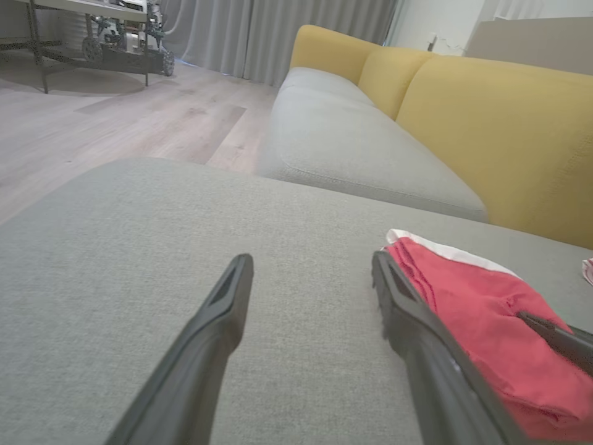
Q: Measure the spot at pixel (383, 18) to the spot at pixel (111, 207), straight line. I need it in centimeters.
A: Around 384.6 cm.
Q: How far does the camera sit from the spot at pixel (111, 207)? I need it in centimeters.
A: It's roughly 32.7 cm from the lens.
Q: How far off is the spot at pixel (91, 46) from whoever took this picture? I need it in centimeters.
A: About 237.0 cm from the camera.
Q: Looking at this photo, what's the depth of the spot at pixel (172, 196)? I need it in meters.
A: The camera is 0.368 m from the spot at pixel (172, 196).
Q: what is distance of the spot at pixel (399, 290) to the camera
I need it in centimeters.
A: It's 8.5 cm away.
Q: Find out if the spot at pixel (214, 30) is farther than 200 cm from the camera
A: yep
